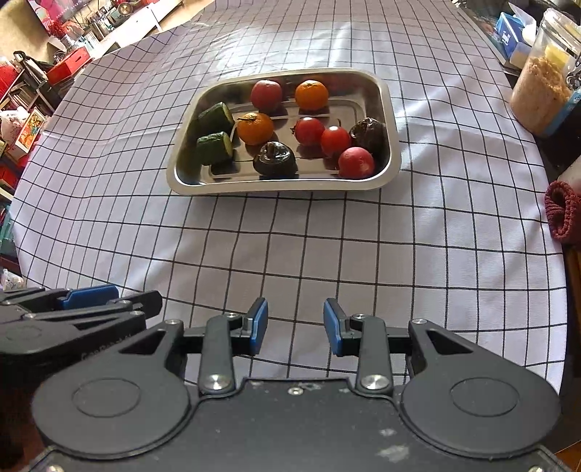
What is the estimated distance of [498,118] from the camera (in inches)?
10.96

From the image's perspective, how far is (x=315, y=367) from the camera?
22.5 cm

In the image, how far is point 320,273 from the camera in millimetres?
254

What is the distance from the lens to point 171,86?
40.3cm

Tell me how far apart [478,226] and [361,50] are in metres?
0.335

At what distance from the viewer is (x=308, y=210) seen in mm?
276

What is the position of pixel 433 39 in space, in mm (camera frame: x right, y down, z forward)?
(259, -381, 354)

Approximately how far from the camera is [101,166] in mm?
368

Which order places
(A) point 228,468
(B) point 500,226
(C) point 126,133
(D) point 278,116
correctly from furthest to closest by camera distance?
(C) point 126,133, (D) point 278,116, (B) point 500,226, (A) point 228,468

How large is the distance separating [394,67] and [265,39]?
0.250m

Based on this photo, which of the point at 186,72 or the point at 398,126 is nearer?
the point at 398,126

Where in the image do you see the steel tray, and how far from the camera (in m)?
(189,182), 0.292 m

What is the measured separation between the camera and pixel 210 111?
0.300 meters

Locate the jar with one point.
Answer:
(544, 84)

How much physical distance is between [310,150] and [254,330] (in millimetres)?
248

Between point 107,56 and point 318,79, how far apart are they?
57.3 cm

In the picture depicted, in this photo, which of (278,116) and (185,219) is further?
(278,116)

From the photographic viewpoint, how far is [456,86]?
0.304 metres

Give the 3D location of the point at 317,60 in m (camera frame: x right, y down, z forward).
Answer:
(0.034, -0.288, 0.360)
